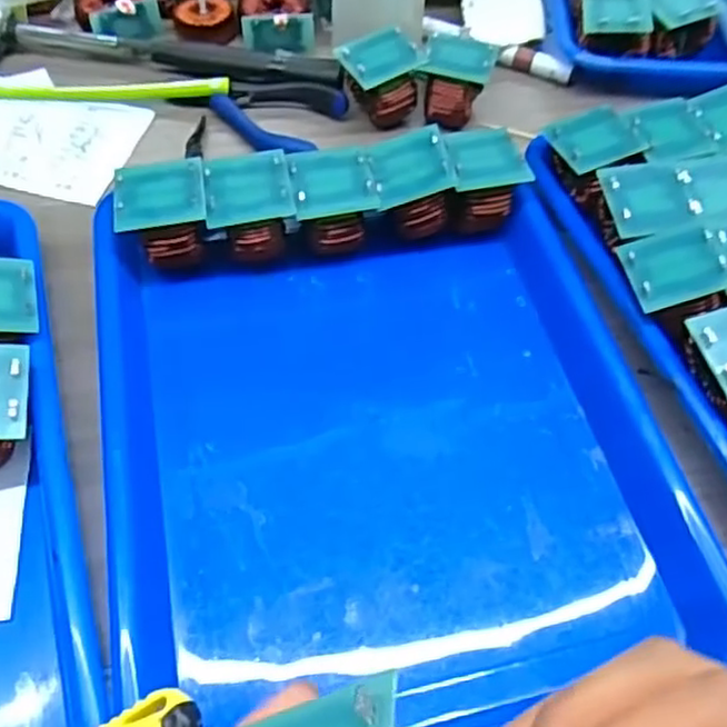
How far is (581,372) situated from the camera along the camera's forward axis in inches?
14.81

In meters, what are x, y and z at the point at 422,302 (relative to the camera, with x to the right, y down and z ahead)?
(0.034, -0.034, 0.417)

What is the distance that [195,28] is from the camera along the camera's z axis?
556 millimetres

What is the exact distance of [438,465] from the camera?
358 millimetres

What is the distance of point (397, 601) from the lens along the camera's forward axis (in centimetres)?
31.7

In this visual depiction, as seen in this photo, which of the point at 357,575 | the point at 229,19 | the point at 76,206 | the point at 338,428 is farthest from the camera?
the point at 229,19

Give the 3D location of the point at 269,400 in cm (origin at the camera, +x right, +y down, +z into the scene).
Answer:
(-4.8, 1.9, 37.8)

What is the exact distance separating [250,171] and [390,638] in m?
0.251

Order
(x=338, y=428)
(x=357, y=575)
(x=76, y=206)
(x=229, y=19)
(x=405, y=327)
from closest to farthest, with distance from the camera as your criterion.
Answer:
(x=357, y=575), (x=338, y=428), (x=405, y=327), (x=76, y=206), (x=229, y=19)

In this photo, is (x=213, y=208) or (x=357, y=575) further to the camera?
(x=213, y=208)

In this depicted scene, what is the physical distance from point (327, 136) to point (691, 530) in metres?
0.345

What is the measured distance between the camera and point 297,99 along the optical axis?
51.3 centimetres

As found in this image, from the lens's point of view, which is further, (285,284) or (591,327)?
(285,284)

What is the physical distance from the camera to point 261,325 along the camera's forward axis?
0.406 meters

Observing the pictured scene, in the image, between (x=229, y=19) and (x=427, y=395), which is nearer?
(x=427, y=395)

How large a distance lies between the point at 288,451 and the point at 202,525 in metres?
0.054

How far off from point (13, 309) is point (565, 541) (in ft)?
0.920

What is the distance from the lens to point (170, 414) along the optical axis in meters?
0.368

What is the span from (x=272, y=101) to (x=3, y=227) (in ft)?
0.679

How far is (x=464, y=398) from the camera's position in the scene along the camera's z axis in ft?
1.245

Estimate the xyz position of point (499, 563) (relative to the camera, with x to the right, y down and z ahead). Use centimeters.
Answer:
(6.1, 9.0, 32.9)

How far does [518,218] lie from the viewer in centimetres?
43.1

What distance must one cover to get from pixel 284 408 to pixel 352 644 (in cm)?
12.3
